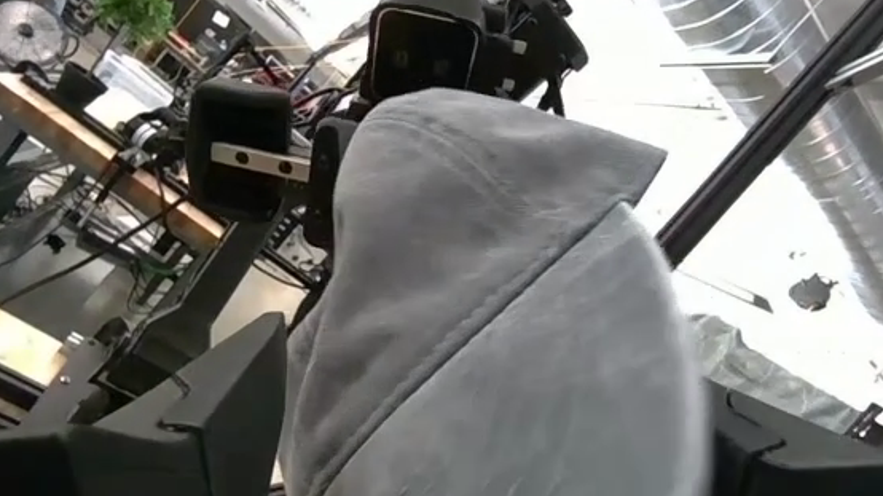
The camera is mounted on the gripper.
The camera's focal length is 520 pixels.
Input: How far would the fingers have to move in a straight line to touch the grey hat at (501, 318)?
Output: about 1 inch
